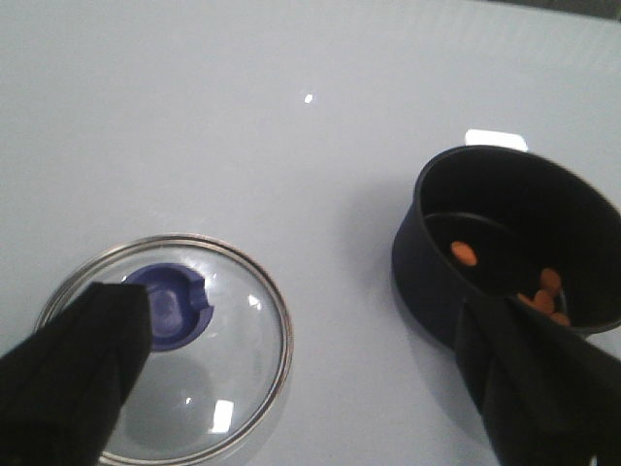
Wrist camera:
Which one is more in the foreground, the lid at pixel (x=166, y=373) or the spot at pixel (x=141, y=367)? The closer one is the spot at pixel (x=141, y=367).
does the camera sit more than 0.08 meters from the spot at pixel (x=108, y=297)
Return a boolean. true
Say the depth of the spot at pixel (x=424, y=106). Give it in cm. 57.3 centimeters.
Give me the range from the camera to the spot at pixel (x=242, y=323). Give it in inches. The depth is 14.1 inches.
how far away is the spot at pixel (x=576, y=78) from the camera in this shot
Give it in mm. 682 millimeters from the camera.
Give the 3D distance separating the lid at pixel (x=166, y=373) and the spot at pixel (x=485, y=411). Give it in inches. Straight line: 10.8 inches.
